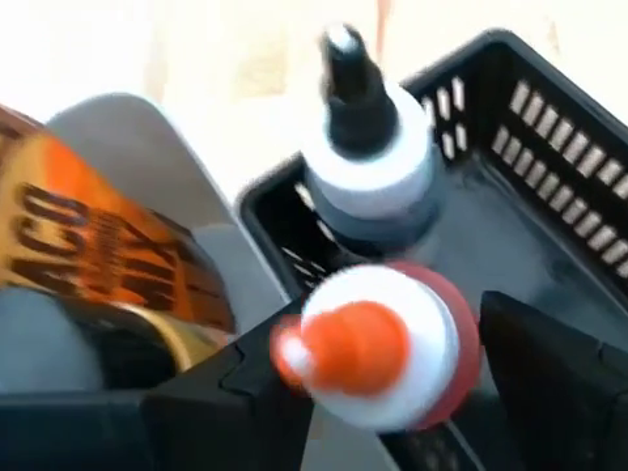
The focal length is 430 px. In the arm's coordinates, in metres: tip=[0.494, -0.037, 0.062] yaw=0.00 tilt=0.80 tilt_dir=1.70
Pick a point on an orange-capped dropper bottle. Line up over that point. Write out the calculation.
Orange-capped dropper bottle: pixel (377, 351)
Spot straight below the gripper: (414, 354)
Error right in the picture ≈ -0.002 m
Error up in the picture ≈ -0.019 m
Picture right, in the arm's axes = (cos(yaw), sin(yaw)) = (cos(0.00), sin(0.00)) = (1.000, 0.000)
Picture up, in the arm's axes = (-sin(yaw), cos(yaw)) = (0.000, 1.000)
Move = error right × picture right + error up × picture up = -0.002 × (1.000, 0.000) + (-0.019) × (0.000, 1.000) = (-0.002, -0.019) m
New position = tip + move = (0.494, -0.037) + (-0.002, -0.019) = (0.492, -0.056) m
Length of the move = √((-0.002)² + (-0.019)²) = 0.019 m
Lined up before the move (within 0.02 m)? 0.019 < 0.02, so yes
